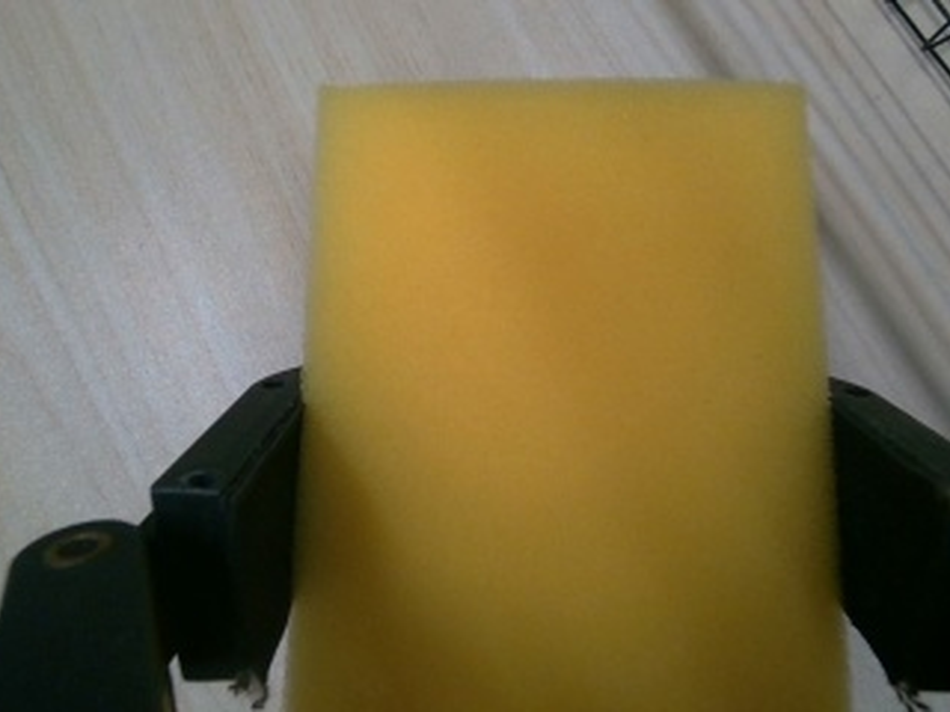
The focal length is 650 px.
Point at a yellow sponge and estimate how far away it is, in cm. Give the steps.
Pixel: (565, 547)
Opposite edges: (307, 397), (823, 397)
Size in the image = 823 − 307 = 516 px
True size ≈ 6.6 cm
Depth = focal length × true size ÷ size in the image = 650 × 6.6 ÷ 516 = 8.3 cm
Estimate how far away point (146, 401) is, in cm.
11.7
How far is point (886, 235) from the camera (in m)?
0.119
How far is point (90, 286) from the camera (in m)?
0.121
